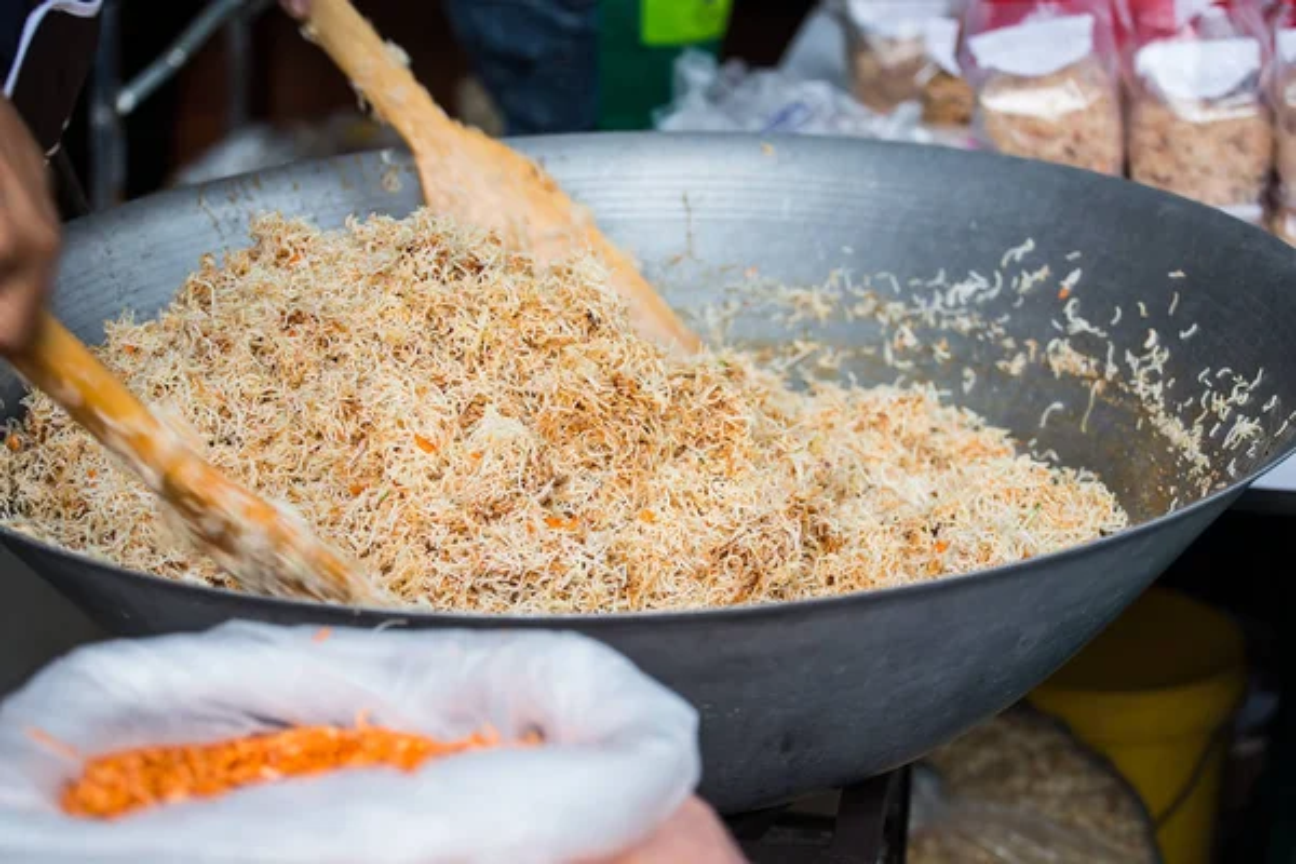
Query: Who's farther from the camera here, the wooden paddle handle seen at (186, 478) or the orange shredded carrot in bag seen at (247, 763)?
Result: The wooden paddle handle.
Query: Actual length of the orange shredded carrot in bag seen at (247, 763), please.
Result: 21.7 centimeters.
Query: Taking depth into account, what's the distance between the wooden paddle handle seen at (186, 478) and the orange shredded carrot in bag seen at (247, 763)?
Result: 23.6 centimeters.
